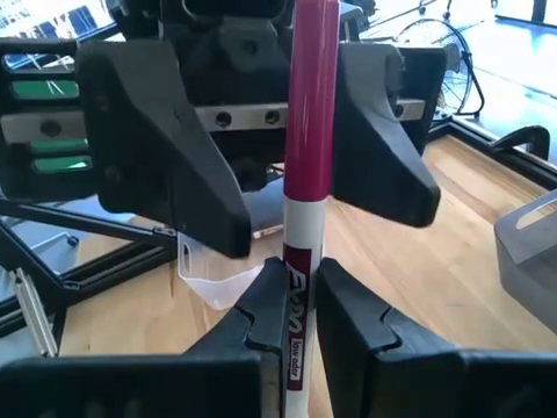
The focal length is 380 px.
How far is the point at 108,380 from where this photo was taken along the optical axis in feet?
0.113

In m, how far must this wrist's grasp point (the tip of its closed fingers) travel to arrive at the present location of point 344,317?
0.036

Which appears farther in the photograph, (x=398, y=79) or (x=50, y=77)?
(x=398, y=79)

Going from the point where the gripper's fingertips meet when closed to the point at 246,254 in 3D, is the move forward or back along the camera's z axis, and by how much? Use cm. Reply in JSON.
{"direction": "back", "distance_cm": 2.4}

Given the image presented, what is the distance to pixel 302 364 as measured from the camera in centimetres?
10.5

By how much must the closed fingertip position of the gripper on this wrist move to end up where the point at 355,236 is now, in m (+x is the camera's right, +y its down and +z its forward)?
(0.103, 0.020, 0.441)

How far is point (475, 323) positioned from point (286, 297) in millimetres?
397

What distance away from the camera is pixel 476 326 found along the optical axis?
1.317 feet

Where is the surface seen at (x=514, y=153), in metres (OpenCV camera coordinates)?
(0.347, -0.081, 0.564)

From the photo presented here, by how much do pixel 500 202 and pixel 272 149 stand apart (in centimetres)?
46.2

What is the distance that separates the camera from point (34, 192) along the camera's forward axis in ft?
0.458

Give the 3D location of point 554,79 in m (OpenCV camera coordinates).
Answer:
(1.623, -0.764, 2.263)

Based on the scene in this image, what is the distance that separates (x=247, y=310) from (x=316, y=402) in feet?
1.196

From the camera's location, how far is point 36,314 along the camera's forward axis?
0.543 metres

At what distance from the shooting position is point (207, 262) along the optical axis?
592 millimetres

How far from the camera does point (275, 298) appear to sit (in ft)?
0.257

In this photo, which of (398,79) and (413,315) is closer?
(398,79)

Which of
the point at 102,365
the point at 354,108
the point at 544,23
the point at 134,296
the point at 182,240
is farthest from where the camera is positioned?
the point at 544,23

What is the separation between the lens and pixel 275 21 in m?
0.159

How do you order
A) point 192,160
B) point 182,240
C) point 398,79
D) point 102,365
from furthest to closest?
point 182,240, point 398,79, point 192,160, point 102,365

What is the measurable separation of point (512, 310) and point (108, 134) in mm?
433

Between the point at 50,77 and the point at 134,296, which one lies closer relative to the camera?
the point at 50,77

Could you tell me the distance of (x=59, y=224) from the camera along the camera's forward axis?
535 millimetres

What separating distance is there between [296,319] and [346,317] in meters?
0.031

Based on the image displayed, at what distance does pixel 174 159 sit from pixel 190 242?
0.487m

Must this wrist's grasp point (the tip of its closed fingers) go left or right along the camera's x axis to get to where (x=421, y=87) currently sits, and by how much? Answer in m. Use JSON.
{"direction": "right", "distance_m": 0.058}

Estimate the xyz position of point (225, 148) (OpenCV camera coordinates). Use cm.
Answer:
(-2.3, -2.6, 16.1)
